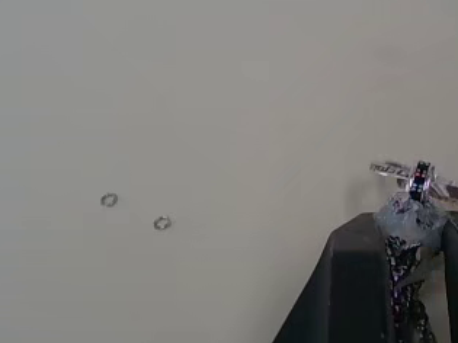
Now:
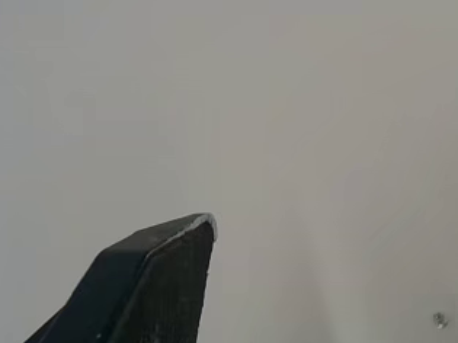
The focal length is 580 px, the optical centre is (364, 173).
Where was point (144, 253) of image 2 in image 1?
on the gripper
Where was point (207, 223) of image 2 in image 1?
on the gripper
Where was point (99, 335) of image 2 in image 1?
on the gripper
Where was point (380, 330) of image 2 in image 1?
out of view
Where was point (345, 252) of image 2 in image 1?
out of view
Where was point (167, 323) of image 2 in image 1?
on the gripper
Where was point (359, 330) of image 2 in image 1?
out of view
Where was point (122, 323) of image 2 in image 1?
on the gripper
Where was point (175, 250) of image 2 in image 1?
on the gripper
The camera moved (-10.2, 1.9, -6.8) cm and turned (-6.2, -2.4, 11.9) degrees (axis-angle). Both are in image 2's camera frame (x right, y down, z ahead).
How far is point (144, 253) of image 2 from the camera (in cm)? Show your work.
In image 1: it moves with the camera, so can't triangulate
Depth by eye ≈ 7.3 cm
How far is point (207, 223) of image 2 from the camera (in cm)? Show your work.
In image 1: it moves with the camera, so can't triangulate
Depth by eye ≈ 9.9 cm
